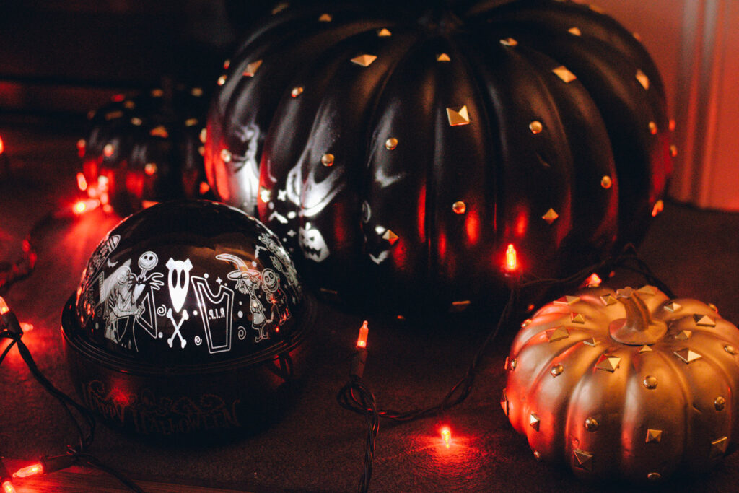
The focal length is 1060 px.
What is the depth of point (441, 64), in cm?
64.2
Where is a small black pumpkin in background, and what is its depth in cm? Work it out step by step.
Position in the image: (146, 149)
Endpoints: (88, 193), (206, 102)
Apparent span = sqrt((206 - 88)^2 + (193 - 102)^2) = 149 px
True span: about 11.9 cm
Depth = focal length * true span / apparent span = 1060 * 11.9 / 149 = 84.7 cm
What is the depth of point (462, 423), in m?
0.601
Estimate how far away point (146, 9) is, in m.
1.097
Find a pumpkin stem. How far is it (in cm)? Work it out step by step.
Position in the image: (636, 321)
Endpoints: (618, 290), (648, 343)
Apparent span = sqrt((648 - 618)^2 + (343 - 290)^2) = 61 px
True span: about 3.2 cm
Depth = focal length * true span / apparent span = 1060 * 3.2 / 61 = 55.6 cm
